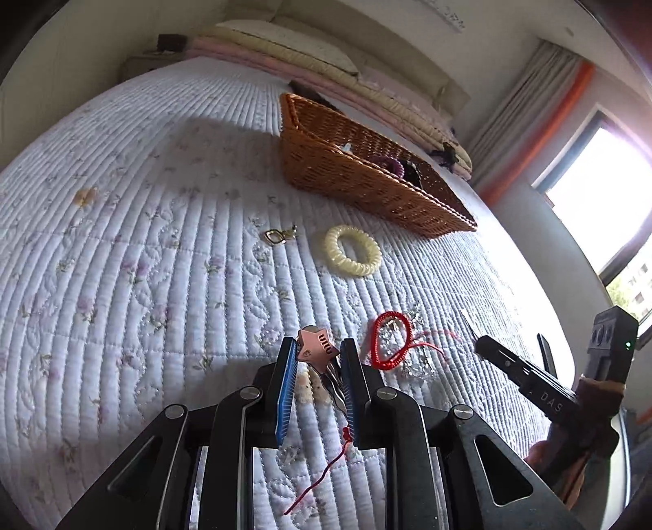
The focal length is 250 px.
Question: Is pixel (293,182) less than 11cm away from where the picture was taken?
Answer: No

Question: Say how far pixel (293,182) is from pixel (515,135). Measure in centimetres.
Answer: About 237.2cm

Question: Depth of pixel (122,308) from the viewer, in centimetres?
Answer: About 10.0cm

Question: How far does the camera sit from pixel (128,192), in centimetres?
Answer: About 13.8cm

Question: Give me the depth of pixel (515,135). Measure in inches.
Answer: About 55.7in

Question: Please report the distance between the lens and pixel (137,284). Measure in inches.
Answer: About 4.4in

